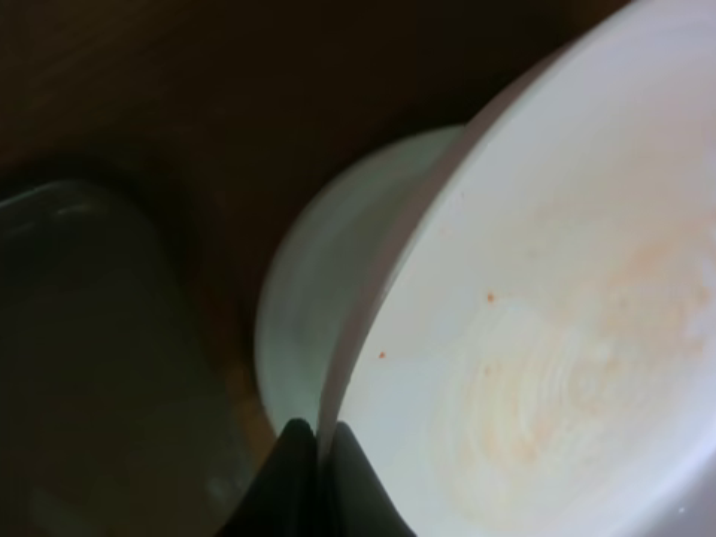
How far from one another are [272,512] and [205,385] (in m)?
0.190

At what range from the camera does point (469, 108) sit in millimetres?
211

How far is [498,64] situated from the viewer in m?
0.208

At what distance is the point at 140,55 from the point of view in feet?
0.702

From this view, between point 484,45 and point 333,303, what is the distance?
0.414 feet

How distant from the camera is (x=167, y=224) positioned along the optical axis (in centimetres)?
22.5

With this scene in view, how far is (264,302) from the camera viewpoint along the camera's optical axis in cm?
21.7

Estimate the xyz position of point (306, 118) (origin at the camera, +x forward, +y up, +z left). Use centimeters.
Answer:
(21.5, 6.7, 2.3)

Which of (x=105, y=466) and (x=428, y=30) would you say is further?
(x=105, y=466)

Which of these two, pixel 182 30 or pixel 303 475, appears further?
pixel 182 30

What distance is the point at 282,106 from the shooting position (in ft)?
0.704

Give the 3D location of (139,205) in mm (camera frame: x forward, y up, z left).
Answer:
(224, 31, 105)

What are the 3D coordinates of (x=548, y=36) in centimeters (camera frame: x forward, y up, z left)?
(20.5, 9.6, -7.8)

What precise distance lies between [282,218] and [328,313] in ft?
0.163

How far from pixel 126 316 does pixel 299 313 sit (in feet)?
0.299

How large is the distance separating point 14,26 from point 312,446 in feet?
0.825

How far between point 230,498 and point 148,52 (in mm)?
222

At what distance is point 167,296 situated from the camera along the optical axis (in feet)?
0.755

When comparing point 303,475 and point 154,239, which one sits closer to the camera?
point 303,475

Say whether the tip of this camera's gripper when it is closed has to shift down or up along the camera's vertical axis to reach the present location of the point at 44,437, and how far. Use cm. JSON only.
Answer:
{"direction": "down", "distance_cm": 5.7}

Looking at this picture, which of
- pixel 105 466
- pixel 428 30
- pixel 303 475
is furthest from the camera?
pixel 105 466

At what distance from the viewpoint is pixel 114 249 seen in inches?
8.97

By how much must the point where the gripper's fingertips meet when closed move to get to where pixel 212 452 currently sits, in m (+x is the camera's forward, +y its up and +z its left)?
(0.146, -0.059, 0.066)

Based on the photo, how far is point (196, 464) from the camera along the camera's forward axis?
0.242 metres

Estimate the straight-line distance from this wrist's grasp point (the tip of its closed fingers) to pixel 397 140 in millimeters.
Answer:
152

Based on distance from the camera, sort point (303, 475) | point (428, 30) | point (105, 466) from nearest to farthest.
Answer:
point (303, 475) < point (428, 30) < point (105, 466)

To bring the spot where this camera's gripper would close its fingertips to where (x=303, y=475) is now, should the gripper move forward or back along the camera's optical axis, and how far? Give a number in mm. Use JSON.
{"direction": "back", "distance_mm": 23}
